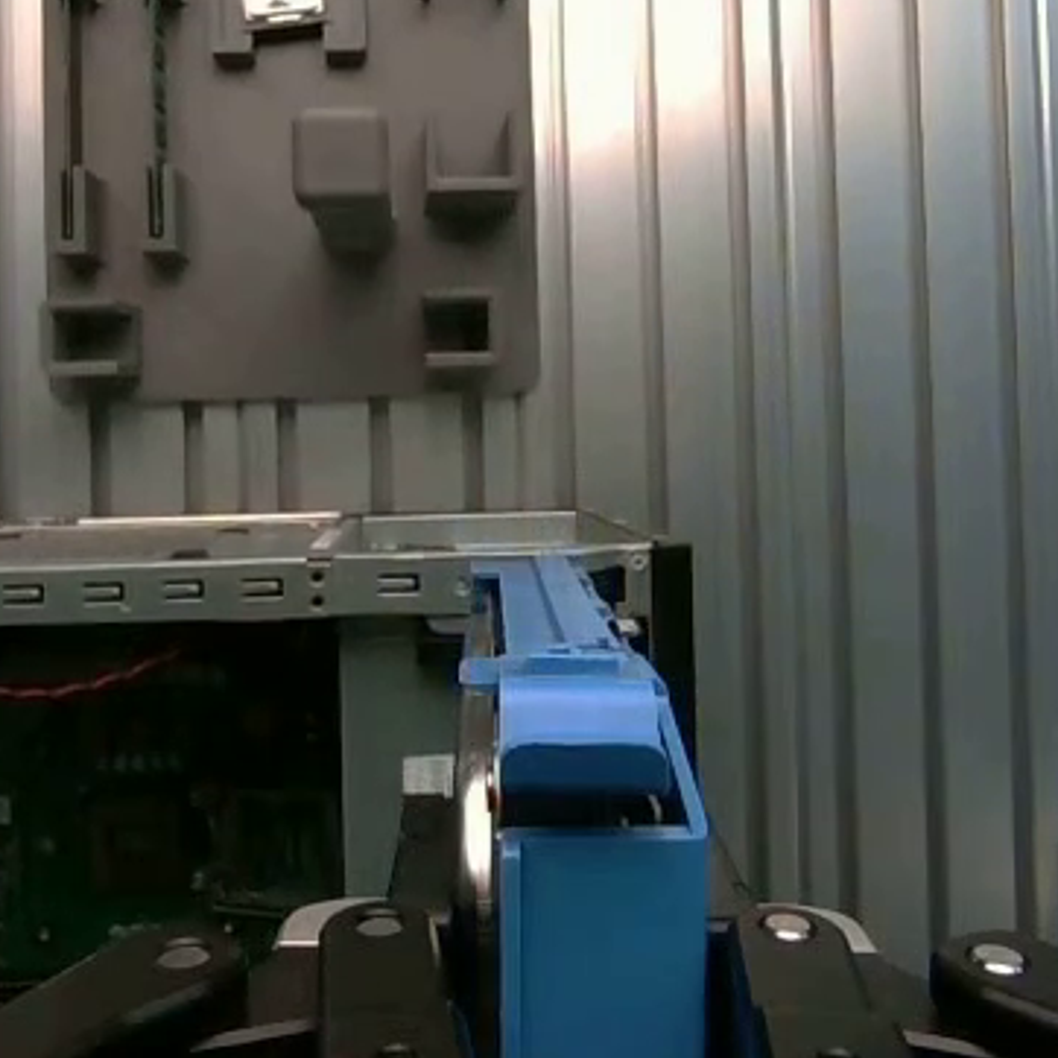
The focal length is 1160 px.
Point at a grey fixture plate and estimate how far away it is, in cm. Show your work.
Pixel: (267, 290)
Edge pixels: (49, 147), (531, 137)
Span in the image = sqrt((531 - 49)^2 + (147 - 137)^2) = 482 px
True span: about 20.3 cm
Distance from the camera = focal length * true span / span in the image = 1160 * 20.3 / 482 = 48.9 cm
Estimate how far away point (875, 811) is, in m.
0.504
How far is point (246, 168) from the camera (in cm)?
49.0
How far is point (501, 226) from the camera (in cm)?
49.5
